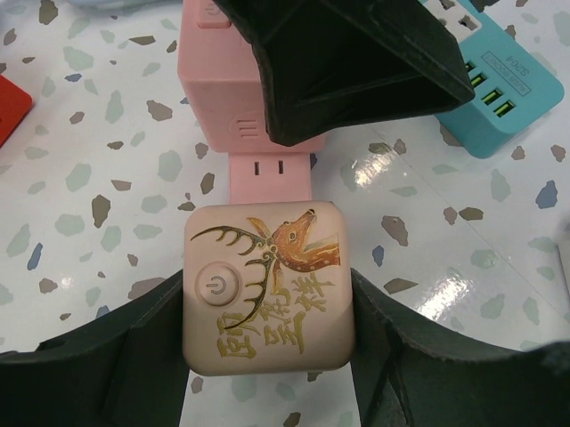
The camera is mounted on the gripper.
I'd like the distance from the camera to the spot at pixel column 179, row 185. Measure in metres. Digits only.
0.214
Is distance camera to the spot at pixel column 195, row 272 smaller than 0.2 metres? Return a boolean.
True
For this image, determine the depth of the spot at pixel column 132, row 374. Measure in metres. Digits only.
0.081
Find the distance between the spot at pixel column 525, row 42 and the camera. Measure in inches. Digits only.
9.2
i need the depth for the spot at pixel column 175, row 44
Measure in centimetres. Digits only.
24.0
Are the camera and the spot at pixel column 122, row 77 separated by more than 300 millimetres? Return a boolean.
False
